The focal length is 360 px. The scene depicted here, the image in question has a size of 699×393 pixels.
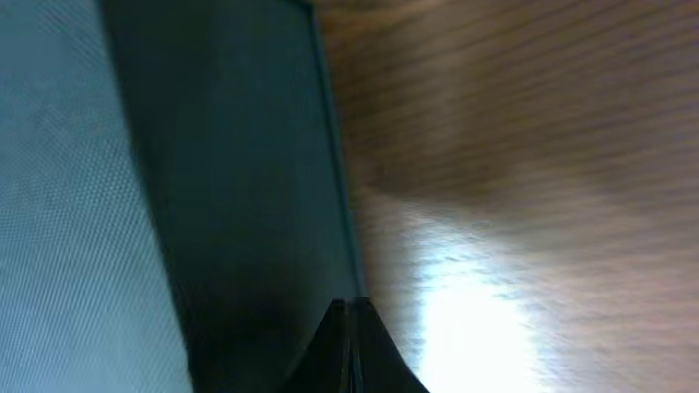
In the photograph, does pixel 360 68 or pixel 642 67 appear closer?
pixel 642 67

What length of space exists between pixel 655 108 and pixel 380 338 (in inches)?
3.83

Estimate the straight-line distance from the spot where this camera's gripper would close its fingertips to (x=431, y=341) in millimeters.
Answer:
54

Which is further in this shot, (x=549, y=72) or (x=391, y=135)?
(x=391, y=135)

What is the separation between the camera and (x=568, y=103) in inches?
4.07

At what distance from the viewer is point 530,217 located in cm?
11.3

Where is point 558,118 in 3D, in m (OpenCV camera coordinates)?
(0.063, -0.023, 0.105)

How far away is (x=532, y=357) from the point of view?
121mm

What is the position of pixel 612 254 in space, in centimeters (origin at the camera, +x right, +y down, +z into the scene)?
(8.1, 1.8, 10.7)

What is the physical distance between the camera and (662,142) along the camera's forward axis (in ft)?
0.319

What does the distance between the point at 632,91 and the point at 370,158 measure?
7.9 centimetres

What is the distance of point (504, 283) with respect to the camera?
4.71 inches

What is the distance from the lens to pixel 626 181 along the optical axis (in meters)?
0.102

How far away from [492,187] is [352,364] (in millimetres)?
76

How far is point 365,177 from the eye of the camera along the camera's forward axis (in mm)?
130

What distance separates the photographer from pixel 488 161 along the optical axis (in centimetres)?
11.4

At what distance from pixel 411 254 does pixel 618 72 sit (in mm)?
83

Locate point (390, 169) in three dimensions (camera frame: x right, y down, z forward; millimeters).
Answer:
(16, -9, 126)

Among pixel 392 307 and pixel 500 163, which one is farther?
pixel 392 307

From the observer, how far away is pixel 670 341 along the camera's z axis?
0.346ft

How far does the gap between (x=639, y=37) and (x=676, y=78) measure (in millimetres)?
14

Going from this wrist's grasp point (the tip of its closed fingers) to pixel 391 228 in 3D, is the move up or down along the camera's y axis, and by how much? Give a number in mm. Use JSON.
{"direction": "up", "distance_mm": 22}

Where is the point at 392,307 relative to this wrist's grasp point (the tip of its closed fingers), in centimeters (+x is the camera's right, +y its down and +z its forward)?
(1.8, 0.8, 4.1)

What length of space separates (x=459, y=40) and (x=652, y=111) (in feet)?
0.187
